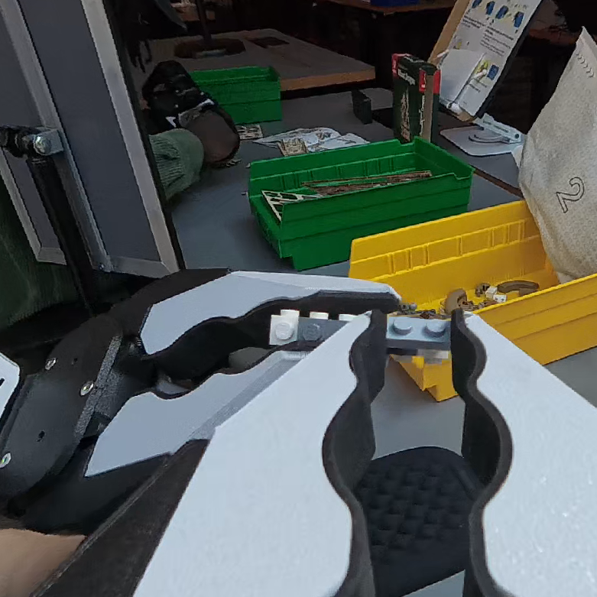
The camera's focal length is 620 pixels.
(1) I'd like the distance from the camera to the spot at pixel (441, 411). (Unit: meters) Return JSON.
Solution: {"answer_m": 0.584}
(2) For this image, is the camera closer to the spot at pixel (283, 526) or not, when compared with the spot at pixel (89, 367)? Return JSON.
Solution: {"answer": true}
(3) What is the depth value of the spot at pixel (117, 199) in meters? Return JSON.
Solution: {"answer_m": 0.733}
(4) Could you work out the distance between the spot at pixel (89, 367) and the spot at pixel (117, 199) in meters? Return JSON.
Solution: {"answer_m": 0.522}
(5) Along the viewing direction, how far away is the spot at pixel (54, 69) in meters? Return JSON.
Solution: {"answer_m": 0.700}
